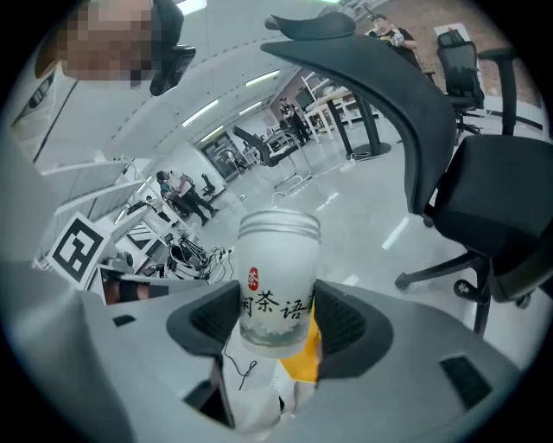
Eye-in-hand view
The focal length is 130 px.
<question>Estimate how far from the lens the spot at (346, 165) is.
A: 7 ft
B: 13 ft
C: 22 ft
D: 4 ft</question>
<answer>D</answer>
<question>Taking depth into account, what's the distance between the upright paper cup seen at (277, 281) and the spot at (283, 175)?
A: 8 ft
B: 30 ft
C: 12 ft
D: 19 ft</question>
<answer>A</answer>
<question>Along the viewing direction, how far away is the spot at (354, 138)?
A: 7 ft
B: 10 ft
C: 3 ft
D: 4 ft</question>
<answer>A</answer>
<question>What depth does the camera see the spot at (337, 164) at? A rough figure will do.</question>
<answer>5 ft</answer>
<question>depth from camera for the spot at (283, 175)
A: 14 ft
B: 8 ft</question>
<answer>B</answer>
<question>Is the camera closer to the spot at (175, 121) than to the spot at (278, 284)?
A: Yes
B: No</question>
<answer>B</answer>
